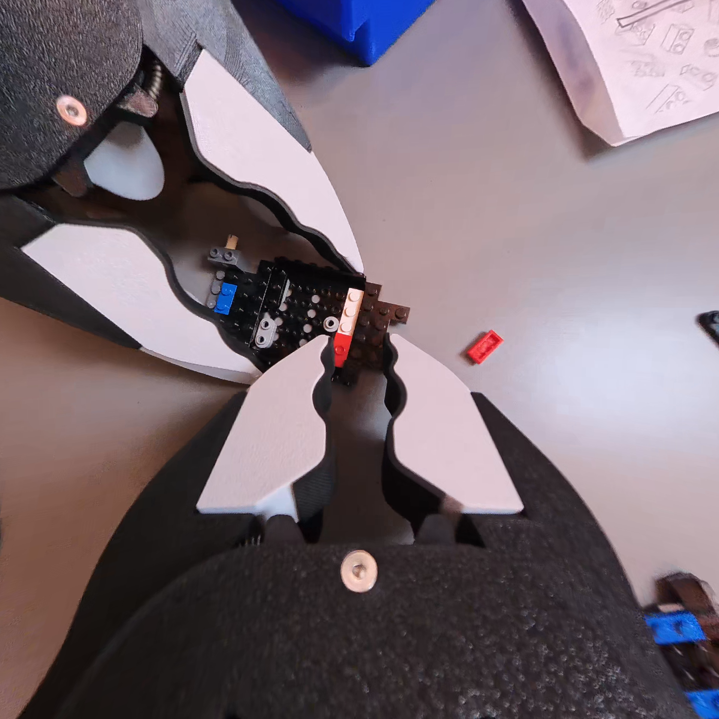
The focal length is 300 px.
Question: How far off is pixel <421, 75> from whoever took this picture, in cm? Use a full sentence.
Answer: Pixel <421, 75> sits 17.1 cm from the camera.

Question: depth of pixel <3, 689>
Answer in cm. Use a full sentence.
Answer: The distance between the lens and pixel <3, 689> is 14.5 cm.

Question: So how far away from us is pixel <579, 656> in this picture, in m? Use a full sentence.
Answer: Pixel <579, 656> has a depth from the camera of 0.041 m.

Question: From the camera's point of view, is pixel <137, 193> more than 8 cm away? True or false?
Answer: true

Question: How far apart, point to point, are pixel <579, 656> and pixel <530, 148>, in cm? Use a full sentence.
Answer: Measured point to point, pixel <579, 656> and pixel <530, 148> are 20.1 cm apart.

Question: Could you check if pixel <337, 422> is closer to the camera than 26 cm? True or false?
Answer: true

